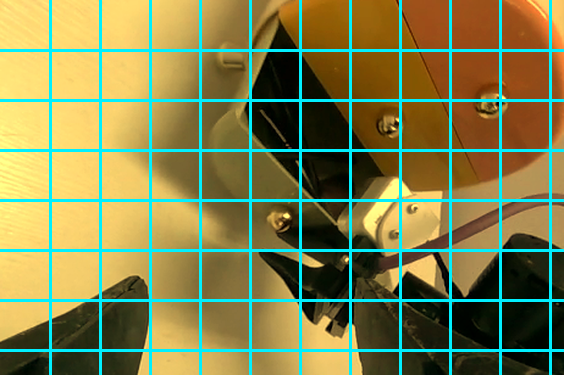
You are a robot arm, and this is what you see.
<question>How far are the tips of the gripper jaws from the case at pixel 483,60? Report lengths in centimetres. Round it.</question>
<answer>25 cm</answer>
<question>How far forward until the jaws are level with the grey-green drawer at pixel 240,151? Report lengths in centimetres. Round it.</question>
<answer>16 cm</answer>
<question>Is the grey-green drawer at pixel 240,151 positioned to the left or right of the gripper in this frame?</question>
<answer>left</answer>
